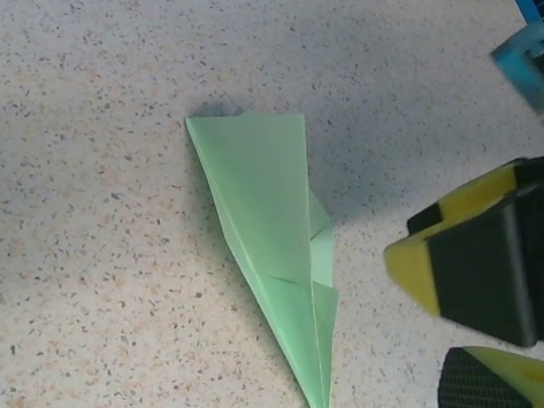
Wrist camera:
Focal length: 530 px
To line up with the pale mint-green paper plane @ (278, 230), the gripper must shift right.
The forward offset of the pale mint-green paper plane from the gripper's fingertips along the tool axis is two hundred one millimetres.
